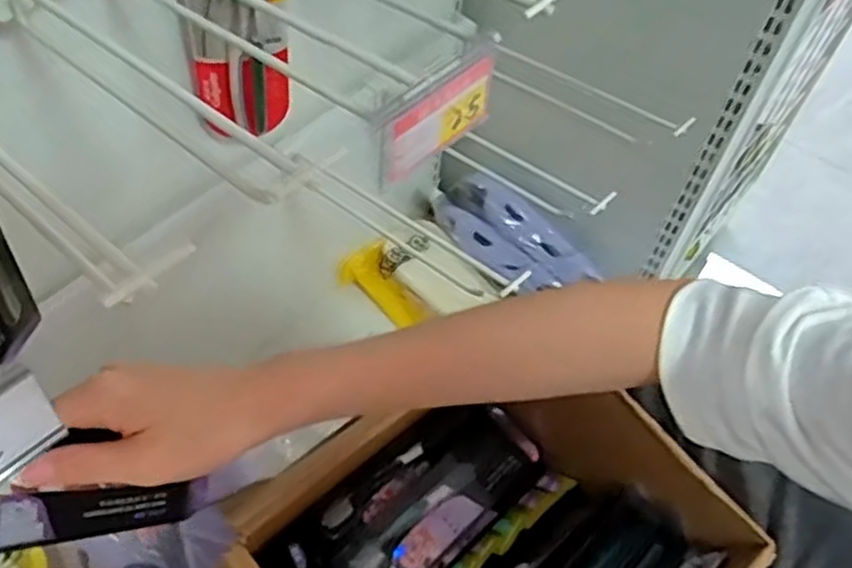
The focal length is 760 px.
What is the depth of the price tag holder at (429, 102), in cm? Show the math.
Edge pixels: (490, 37), (383, 187)
Physical size ~ 8.9 cm
Size in pixels = sqrt((490 - 383)**2 + (187 - 37)**2) = 184 px
Distance = focal length * physical size / size in pixels = 760 * 8.9 / 184 = 36.8 cm
